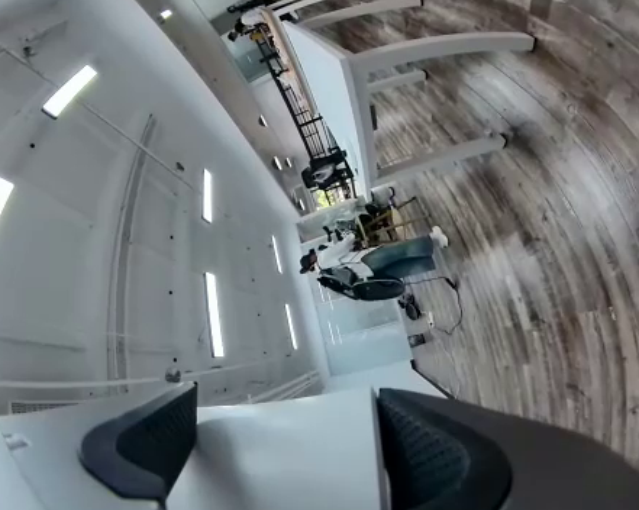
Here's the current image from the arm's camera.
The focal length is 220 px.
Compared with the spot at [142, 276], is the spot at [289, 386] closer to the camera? no
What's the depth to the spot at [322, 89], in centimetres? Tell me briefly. Depth: 80cm.
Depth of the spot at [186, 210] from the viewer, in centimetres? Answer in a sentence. That's 378cm.
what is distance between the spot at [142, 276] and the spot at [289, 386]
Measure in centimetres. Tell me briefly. Roughly 324cm in a straight line.
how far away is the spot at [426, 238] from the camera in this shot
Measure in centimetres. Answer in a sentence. The spot at [426, 238] sits about 176cm away.
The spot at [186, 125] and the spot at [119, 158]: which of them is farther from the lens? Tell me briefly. The spot at [186, 125].
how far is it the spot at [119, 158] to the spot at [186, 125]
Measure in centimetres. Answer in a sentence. The distance is about 181cm.
